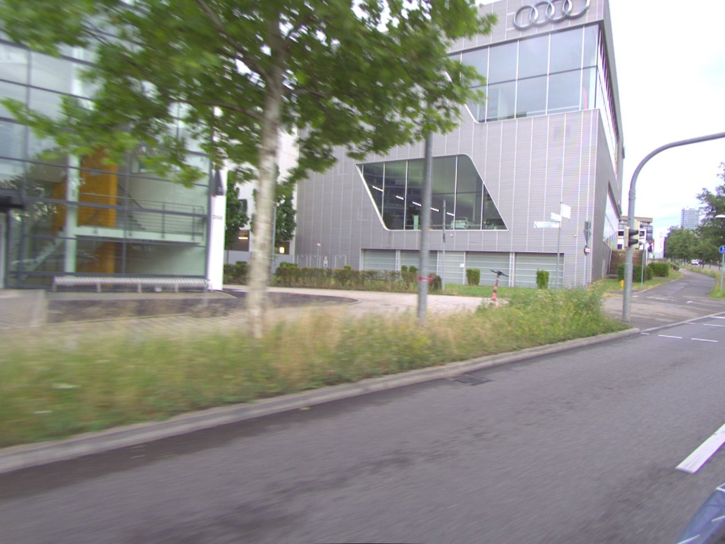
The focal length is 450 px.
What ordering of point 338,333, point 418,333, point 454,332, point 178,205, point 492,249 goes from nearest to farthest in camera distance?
point 338,333
point 418,333
point 454,332
point 178,205
point 492,249

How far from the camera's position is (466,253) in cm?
3946

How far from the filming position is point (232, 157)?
299 inches

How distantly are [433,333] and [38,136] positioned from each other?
6.80 metres

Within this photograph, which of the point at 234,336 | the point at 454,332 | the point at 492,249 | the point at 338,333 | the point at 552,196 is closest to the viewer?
the point at 234,336

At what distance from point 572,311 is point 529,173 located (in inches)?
1130

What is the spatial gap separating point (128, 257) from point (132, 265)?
0.55m

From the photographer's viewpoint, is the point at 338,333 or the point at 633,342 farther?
the point at 633,342

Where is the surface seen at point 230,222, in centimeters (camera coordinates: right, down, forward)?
(-1032, -373, 3552)

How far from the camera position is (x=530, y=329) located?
8.98 metres

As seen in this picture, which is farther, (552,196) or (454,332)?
(552,196)

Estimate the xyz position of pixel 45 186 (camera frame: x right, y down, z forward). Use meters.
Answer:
(-15.95, -4.16, 22.92)

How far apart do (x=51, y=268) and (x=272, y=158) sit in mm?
12795

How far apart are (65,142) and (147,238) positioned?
10.1 meters

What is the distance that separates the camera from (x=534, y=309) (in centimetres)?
1030

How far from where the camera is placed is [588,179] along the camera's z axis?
1343 inches

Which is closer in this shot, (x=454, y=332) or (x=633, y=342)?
(x=454, y=332)

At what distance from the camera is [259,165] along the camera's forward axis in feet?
19.9

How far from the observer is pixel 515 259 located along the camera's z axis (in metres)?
37.2

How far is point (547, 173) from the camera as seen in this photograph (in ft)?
117

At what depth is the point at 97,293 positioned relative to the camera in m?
14.6

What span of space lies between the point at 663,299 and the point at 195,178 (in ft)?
72.3

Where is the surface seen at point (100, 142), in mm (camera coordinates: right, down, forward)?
(-4371, -2082, 7574)
